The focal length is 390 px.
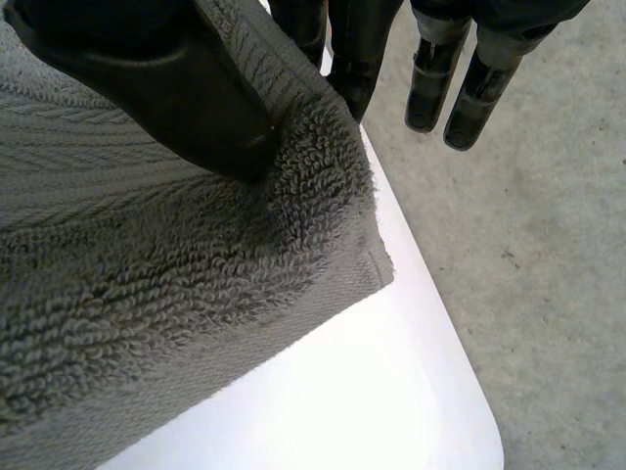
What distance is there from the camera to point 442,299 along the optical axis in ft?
1.833

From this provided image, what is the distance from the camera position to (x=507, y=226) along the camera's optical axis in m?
0.508

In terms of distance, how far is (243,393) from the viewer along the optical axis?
7.88 inches

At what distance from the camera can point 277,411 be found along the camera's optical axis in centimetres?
21.2

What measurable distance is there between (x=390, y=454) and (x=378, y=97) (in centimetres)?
47.2

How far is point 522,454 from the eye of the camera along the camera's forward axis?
0.525 meters

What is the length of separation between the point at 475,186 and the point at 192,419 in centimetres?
47.1

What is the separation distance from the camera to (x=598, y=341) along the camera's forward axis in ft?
1.540

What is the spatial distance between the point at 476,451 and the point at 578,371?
0.174 meters

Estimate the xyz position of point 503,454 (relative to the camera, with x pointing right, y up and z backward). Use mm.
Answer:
(257, -295, -505)

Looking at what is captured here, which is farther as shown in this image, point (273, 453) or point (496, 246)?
point (496, 246)

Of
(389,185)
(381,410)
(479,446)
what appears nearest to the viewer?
(381,410)

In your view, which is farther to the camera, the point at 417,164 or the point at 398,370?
the point at 417,164

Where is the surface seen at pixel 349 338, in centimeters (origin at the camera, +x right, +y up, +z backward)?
(3.2, -8.4, -30.5)

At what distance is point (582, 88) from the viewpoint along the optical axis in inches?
17.85

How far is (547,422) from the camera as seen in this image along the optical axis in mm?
506

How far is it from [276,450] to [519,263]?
42.9 cm

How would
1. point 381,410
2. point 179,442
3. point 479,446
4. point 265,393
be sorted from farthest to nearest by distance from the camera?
point 479,446, point 381,410, point 265,393, point 179,442

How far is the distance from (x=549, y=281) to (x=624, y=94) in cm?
23.2

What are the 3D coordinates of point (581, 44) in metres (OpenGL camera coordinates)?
(0.321, 0.221, -0.450)

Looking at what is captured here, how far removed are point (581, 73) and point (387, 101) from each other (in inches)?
9.39

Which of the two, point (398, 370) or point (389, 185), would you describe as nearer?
point (398, 370)

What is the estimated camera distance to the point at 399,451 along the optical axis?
29.8 centimetres
